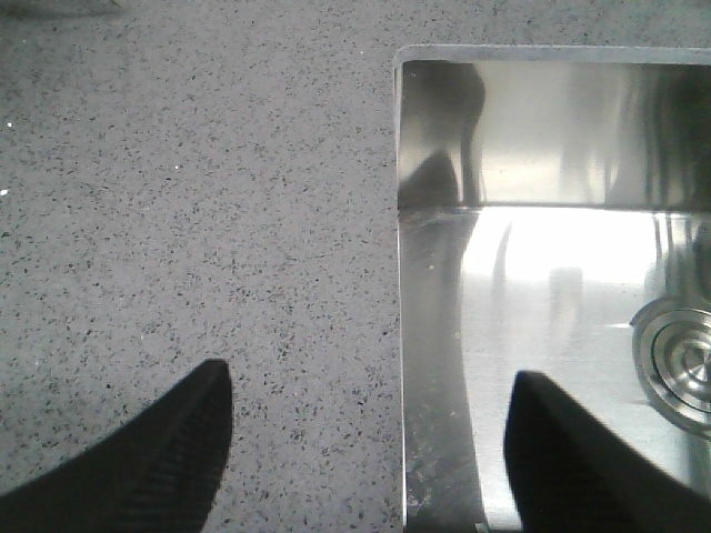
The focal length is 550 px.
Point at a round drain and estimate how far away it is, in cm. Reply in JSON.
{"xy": [672, 341], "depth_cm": 50.7}
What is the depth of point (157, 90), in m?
0.378
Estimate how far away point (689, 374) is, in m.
0.491
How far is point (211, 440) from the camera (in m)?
0.105
